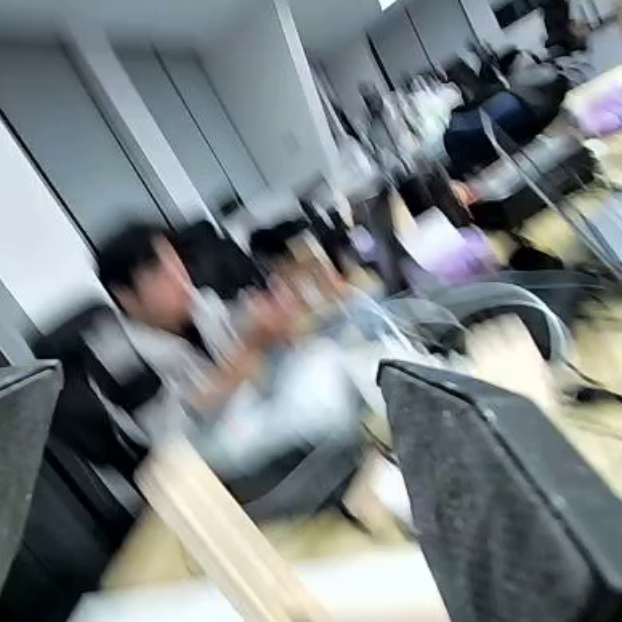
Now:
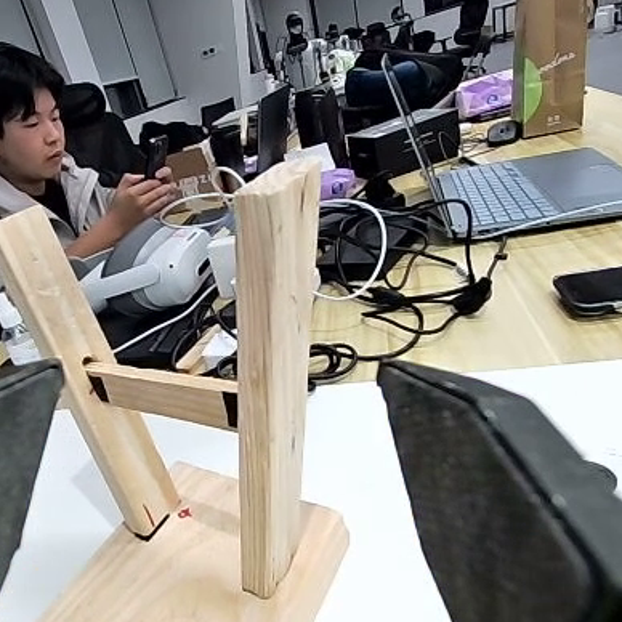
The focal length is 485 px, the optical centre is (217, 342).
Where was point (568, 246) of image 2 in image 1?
out of view
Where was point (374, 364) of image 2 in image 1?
hidden
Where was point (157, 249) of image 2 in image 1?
[299, 379]
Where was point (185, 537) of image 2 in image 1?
out of view
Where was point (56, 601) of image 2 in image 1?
out of view
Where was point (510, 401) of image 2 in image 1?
on the gripper
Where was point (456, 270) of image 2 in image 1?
out of view
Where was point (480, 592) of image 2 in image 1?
on the gripper
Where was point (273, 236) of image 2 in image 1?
hidden
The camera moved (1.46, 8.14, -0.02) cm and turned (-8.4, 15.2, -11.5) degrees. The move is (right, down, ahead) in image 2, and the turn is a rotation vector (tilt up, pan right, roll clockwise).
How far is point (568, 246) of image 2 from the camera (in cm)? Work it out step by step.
Same point in image 1: out of view, so can't triangulate
Depth ≈ 57.9 cm
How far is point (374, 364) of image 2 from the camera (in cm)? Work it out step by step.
Same point in image 1: hidden, so can't triangulate
Depth ≈ 47.8 cm
